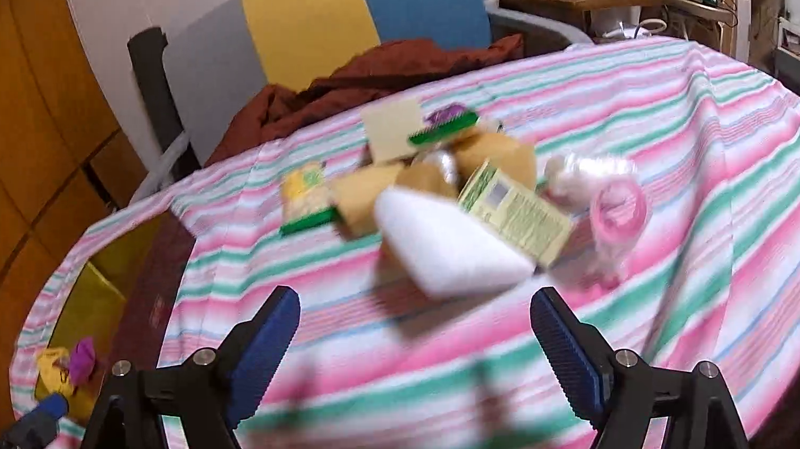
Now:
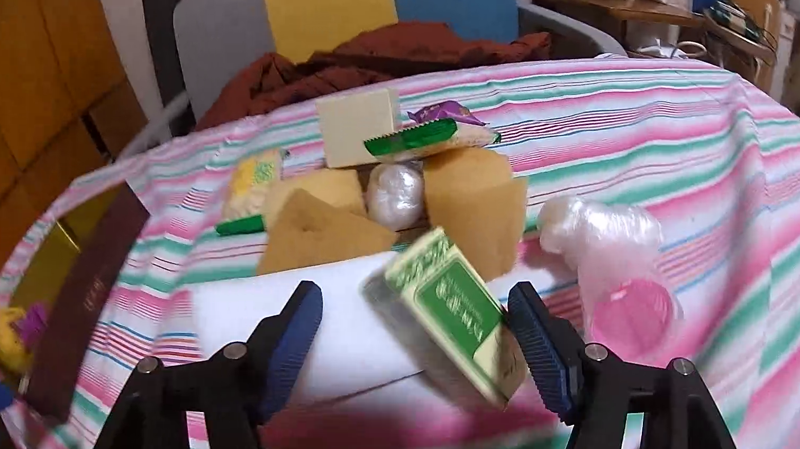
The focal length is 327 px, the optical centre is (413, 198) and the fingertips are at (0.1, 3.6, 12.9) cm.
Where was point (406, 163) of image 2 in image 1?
[442, 149]
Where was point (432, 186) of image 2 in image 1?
[466, 161]
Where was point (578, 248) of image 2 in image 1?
[578, 187]
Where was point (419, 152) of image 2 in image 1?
[452, 138]
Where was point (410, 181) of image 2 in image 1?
[449, 161]
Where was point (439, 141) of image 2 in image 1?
[468, 127]
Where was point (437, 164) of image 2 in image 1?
[465, 146]
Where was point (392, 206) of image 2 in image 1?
[439, 180]
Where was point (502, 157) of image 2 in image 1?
[508, 137]
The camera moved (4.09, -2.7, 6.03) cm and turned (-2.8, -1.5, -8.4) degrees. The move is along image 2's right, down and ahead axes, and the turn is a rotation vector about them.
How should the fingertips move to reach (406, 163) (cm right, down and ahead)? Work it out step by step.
Same point in image 1: (442, 149)
Lens distortion: small
Without the rotation = (442, 149) rotated by (2.8, 1.5, 8.4) degrees = (459, 138)
Disparity in x = 459 - 406 = 53 px
Pixels from centre = 459 - 413 = 46 px
Depth = (focal length · move right - pixels from centre · move ahead) / disparity = (327 · 4.09 - 46 · 6.03) / 53 = (1337.43 - 277.38) / 53 = 1060.05 / 53 = 20.0 cm
Right of the camera = (x - centre x) · depth / focal length = (406 - 413) · 20.0 / 327 = -0.4 cm
Down from the camera = (y - centre y) · depth / focal length = (163 - 198) · 20.0 / 327 = -2.1 cm
From the fingertips = (right, down, depth) - fingertips = (-0.4, -2.1, 20.0) - (0.1, 3.6, 12.9) = (-0.5, -5.7, 7.1) cm
Between the fingers? no
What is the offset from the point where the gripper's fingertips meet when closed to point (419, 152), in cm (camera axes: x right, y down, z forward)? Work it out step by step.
Same point in image 1: (452, 138)
Lens distortion: small
Without the rotation = (452, 138) rotated by (2.8, 1.5, 8.4) degrees = (471, 128)
Disparity in x = 471 - 419 = 52 px
Pixels from centre = 471 - 413 = 58 px
Depth = (focal length · move right - pixels from centre · move ahead) / disparity = (327 · 4.09 - 58 · 6.03) / 52 = (1337.43 - 349.74) / 52 = 987.69 / 52 = 19.0 cm
Right of the camera = (x - centre x) · depth / focal length = (419 - 413) · 19.0 / 327 = 0.3 cm
Down from the camera = (y - centre y) · depth / focal length = (152 - 198) · 19.0 / 327 = -2.7 cm
From the fingertips = (right, down, depth) - fingertips = (0.3, -2.7, 19.0) - (0.1, 3.6, 12.9) = (0.2, -6.3, 6.1) cm
Between the fingers? no
